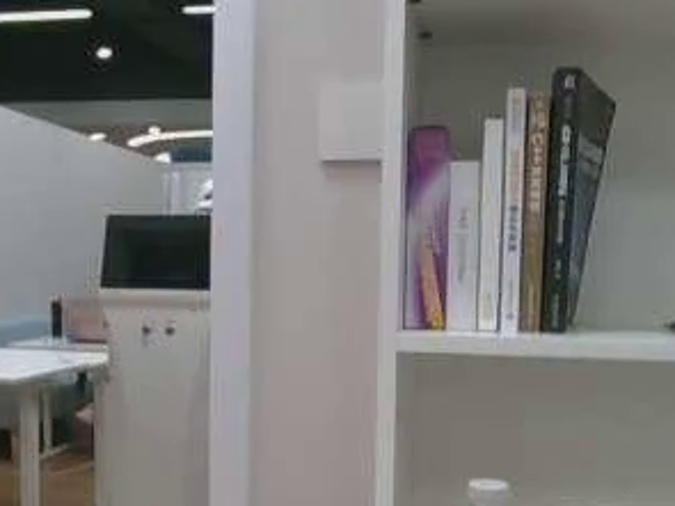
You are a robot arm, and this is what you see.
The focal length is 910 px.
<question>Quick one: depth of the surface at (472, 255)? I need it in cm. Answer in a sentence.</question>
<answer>The depth of the surface at (472, 255) is 91.1 centimetres.</answer>
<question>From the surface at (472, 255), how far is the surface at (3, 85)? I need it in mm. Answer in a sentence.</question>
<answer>The segment joining the surface at (472, 255) and the surface at (3, 85) has a length of 6319 millimetres.</answer>
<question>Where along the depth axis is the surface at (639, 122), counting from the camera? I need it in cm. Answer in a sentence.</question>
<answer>The camera is separated from the surface at (639, 122) by 106.3 centimetres.</answer>
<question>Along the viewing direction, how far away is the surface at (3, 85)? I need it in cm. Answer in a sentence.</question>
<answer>In camera coordinates, the surface at (3, 85) has a depth of 656.5 centimetres.</answer>
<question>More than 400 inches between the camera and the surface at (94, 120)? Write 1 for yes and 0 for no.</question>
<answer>0</answer>
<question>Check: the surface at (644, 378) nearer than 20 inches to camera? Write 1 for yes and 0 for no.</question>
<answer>0</answer>
